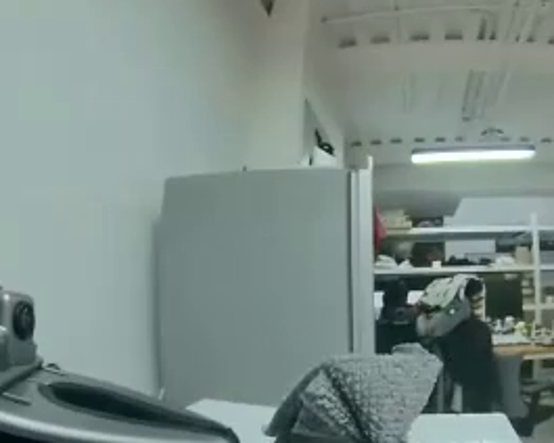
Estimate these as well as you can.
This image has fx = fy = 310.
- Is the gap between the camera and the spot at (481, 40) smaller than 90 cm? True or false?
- False.
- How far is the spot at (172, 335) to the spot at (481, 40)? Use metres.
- Around 2.93 m.
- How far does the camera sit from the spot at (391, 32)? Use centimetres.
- Around 233 cm.
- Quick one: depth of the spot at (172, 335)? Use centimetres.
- Around 95 cm.
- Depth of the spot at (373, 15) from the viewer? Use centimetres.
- Around 216 cm.
